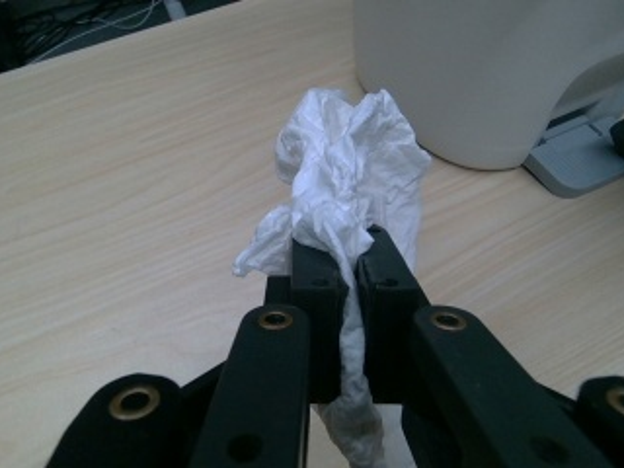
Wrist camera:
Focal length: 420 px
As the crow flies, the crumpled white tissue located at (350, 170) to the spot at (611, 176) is 22.8 centimetres.
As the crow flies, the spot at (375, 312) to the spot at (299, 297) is 1.5 centimetres.
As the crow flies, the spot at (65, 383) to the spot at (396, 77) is 26.1 centimetres.
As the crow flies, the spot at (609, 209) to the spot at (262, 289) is 21.1 centimetres.
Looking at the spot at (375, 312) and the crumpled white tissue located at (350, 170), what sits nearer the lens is the spot at (375, 312).
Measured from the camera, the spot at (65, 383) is 20.9 centimetres away.
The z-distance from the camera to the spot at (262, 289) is 23.4 centimetres.
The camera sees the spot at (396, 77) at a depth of 27.5 centimetres.
